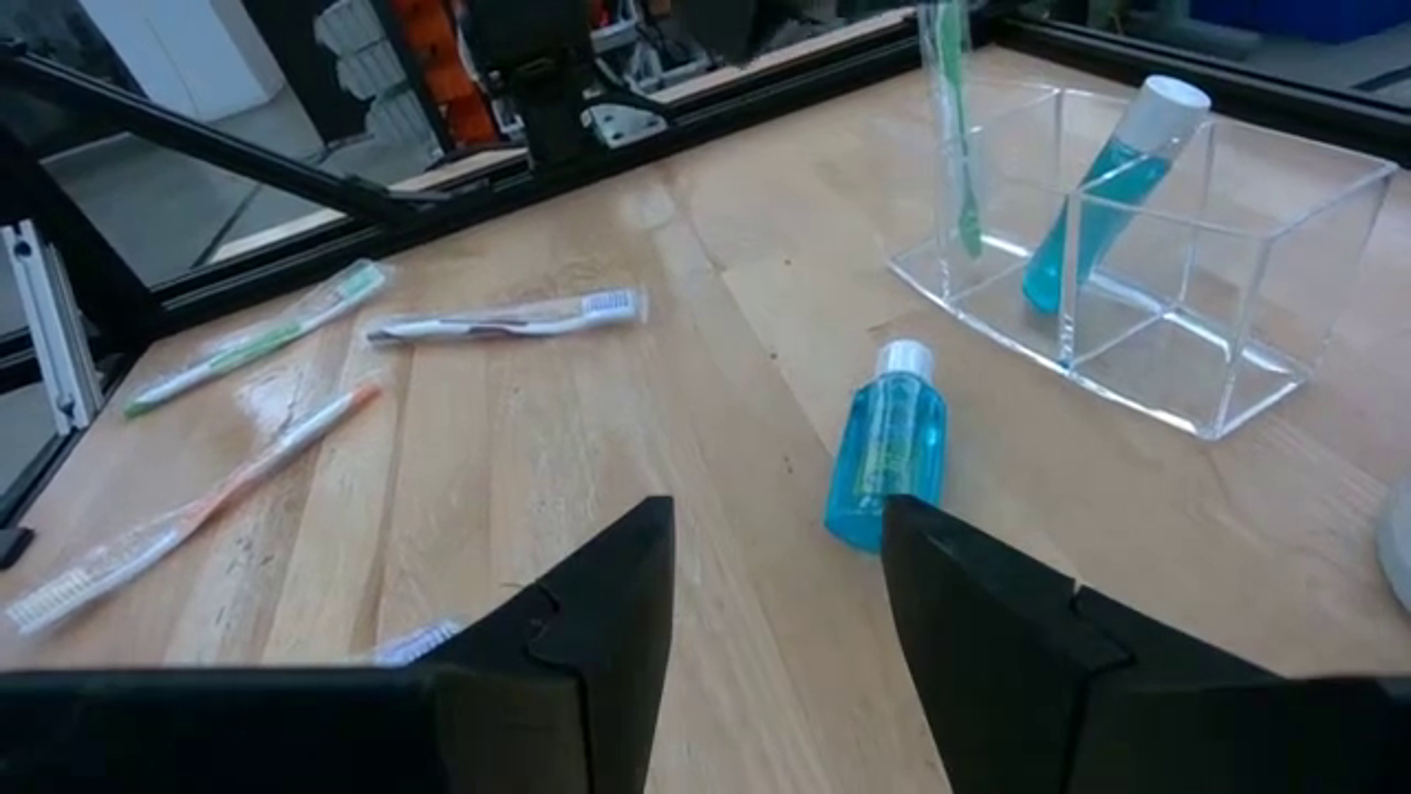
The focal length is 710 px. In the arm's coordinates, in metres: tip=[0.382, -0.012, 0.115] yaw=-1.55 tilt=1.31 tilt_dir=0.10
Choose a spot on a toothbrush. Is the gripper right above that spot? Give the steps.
Toothbrush: at (115, 563)
Going straight down, the gripper lands: below the picture
Gap right in the picture ≈ -0.324 m
Gap up in the picture ≈ 0.143 m
Picture right, in the arm's axes = (cos(yaw), sin(yaw)) = (cos(-1.55), sin(-1.55)) = (0.021, -1.000)
Picture up, in the arm's axes = (-sin(yaw), cos(yaw)) = (1.000, 0.021)
Move = gap right × picture right + gap up × picture up = -0.324 × (0.021, -1.000) + 0.143 × (1.000, 0.021) = (0.136, 0.327) m
Target = tip + move = (0.382, -0.012) + (0.136, 0.327) = (0.518, 0.315) m
Length of the move = √(0.136² + 0.327²) = 0.354 m
Lined up (within 0.02 m)? 0.354 ≥ 0.02, so no
